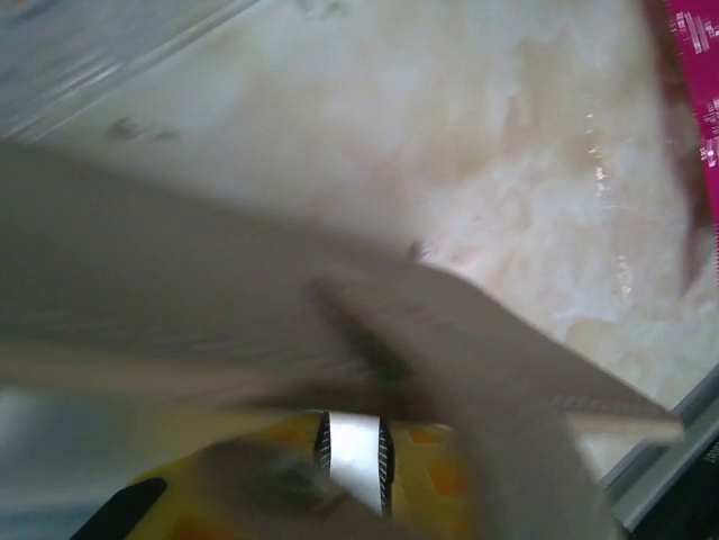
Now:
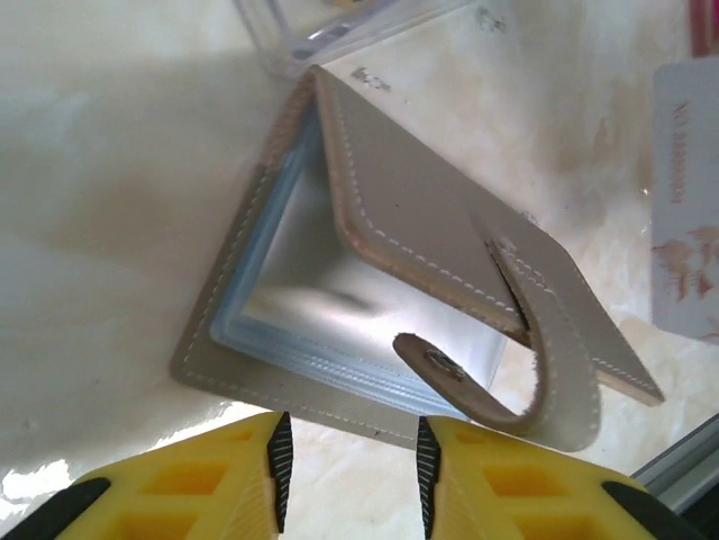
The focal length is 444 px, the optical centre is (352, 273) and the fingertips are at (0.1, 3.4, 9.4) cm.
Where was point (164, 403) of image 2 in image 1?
out of view
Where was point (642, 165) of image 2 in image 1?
[574, 141]
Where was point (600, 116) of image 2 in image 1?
[508, 94]
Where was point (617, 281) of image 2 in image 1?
[557, 285]
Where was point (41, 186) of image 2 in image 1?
out of view
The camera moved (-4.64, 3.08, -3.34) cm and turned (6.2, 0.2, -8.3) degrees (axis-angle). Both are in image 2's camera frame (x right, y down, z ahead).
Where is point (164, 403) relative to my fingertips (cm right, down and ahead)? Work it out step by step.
In image 1: out of view, so can't triangulate
Depth ≈ 11.2 cm
Right of the camera = (x - centre x) * depth / focal length = (164 - 352) * 11.2 / 444 = -4.7 cm
Down from the camera = (y - centre y) * depth / focal length = (403 - 273) * 11.2 / 444 = 3.3 cm
Offset = (right, down, depth) - fingertips = (-4.7, 3.3, 11.2) - (0.1, 3.4, 9.4) = (-4.8, -0.1, 1.8) cm
Between the fingers? no
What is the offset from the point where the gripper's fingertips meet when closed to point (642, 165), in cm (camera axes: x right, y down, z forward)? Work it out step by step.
In image 1: (574, 141)
Lens distortion: small
Without the rotation = (574, 141) rotated by (-6.2, -0.2, 8.3) degrees = (580, 224)
Parallax in x = 580 - 642 = -62 px
Pixels from centre = 580 - 352 = 228 px
Depth = (focal length * move right - pixels from centre * move ahead) / parallax = (444 * (-4.64) - 228 * (-3.34)) / (-62) = (-2060.16 - (-761.52)) / (-62) = -1298.64 / (-62) = 20.9 cm
Right of the camera ≈ 13.8 cm
Down from the camera ≈ -5.2 cm
Offset = (right, down, depth) - fingertips = (13.8, -5.2, 20.9) - (0.1, 3.4, 9.4) = (13.7, -8.6, 11.5) cm
Between the fingers? no
